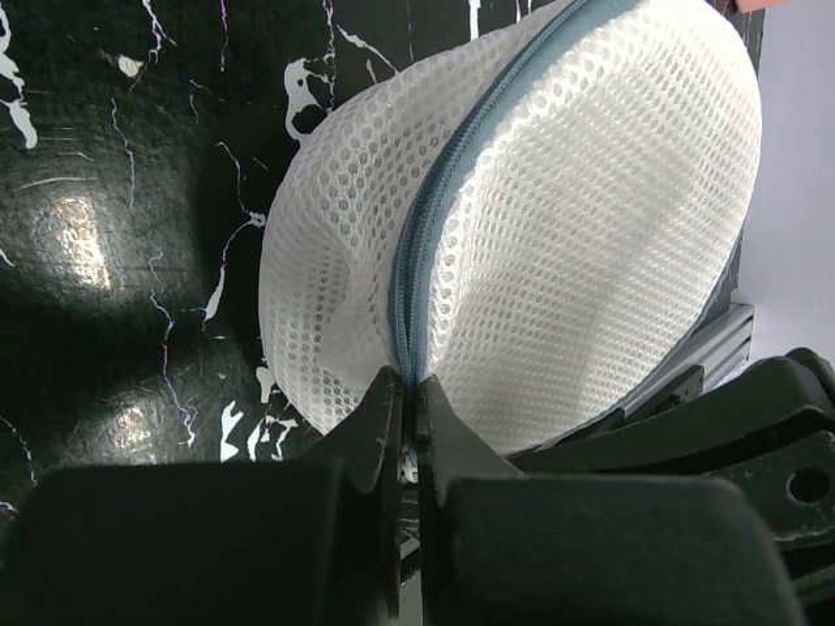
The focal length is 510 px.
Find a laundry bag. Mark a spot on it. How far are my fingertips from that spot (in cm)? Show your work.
Where the fingertips would meet: at (412, 384), depth ~ 14.9 cm
Laundry bag: at (509, 222), depth ~ 14.6 cm
Ahead = object depth - fingertip depth = 14.6 - 14.9 = -0.3 cm
Right of the fingertips ~ 2.8 cm
Down from the fingertips ~ -4.7 cm
Total distance = sqrt(ahead**2 + right**2 + down**2) = sqrt((-0.3)**2 + 2.8**2 + (-4.7)**2) = 5.5 cm
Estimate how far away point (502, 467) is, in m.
0.082
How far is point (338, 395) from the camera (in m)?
0.164
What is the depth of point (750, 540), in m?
0.032
